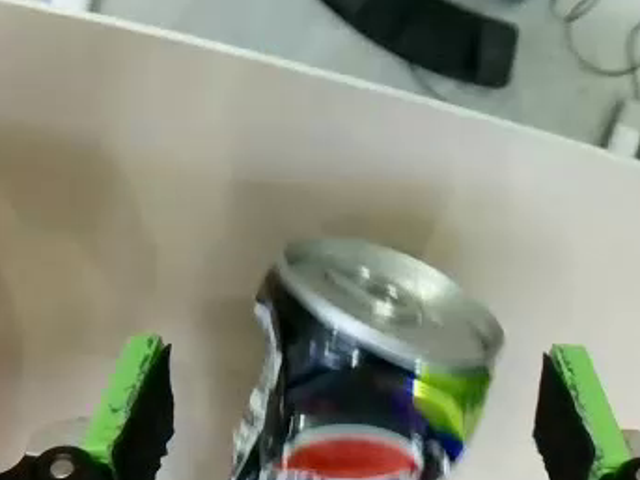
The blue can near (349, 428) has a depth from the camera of 13.3 cm.
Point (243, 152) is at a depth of 14.8 cm.
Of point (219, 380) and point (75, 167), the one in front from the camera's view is point (75, 167).
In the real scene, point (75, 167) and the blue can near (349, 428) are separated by 8.1 cm, point to point.
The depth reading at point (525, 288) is 17.6 cm.
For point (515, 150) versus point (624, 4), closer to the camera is point (515, 150).
